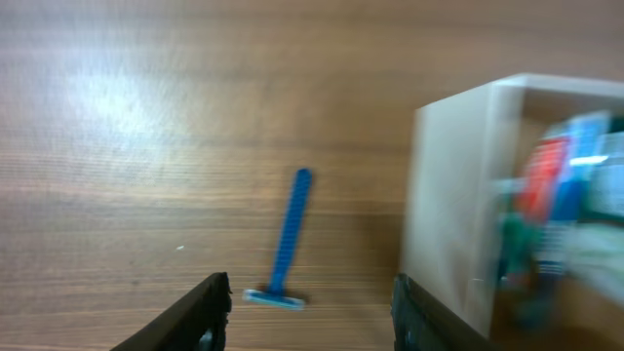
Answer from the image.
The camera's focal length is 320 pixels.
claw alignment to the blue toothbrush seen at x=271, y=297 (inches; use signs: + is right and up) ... [-1, -5]
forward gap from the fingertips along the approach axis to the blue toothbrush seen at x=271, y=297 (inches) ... 5
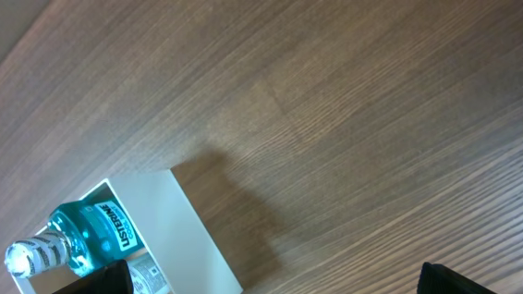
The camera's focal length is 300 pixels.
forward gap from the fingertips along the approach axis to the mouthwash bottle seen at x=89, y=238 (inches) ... 6
